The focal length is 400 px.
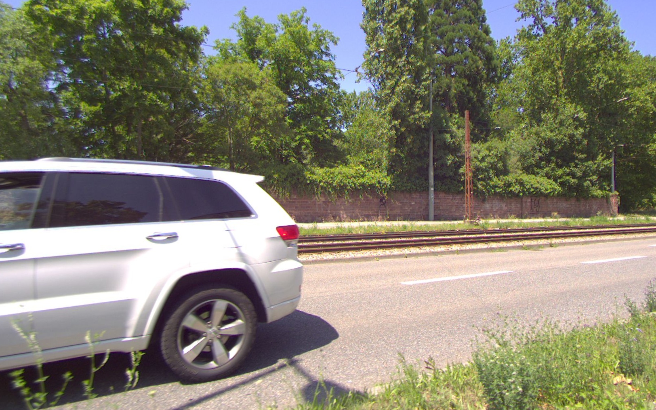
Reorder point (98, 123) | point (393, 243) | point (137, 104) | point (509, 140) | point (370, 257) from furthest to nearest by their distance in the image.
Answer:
point (509, 140), point (98, 123), point (137, 104), point (393, 243), point (370, 257)

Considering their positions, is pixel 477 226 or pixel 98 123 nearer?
pixel 98 123

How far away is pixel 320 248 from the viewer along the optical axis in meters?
3.84

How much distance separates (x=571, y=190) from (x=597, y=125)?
29.2 ft

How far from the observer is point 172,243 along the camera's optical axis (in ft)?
10.6

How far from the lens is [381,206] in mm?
27330

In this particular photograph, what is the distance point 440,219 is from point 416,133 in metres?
6.03

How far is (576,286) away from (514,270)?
1.86 m

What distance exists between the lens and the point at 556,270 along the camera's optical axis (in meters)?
8.60

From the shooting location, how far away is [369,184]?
2670cm

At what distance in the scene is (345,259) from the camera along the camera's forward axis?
13.3ft

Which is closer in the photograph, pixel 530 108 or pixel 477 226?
pixel 477 226

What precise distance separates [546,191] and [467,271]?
1236 inches

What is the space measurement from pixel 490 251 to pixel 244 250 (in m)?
10.7

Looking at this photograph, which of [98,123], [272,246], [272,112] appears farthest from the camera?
[272,112]

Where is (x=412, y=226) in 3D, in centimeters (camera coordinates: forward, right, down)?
(2153, 463, 110)

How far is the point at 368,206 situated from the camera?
88.8 ft

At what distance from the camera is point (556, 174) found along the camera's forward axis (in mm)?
35959

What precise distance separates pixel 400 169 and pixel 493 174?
9038 millimetres

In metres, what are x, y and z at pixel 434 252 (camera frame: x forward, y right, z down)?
(12.09, 3.28, 1.41)

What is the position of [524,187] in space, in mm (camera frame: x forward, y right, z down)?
(33640, 17062, -1434)

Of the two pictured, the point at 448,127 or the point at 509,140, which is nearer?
the point at 448,127

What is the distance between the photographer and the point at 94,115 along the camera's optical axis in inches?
756
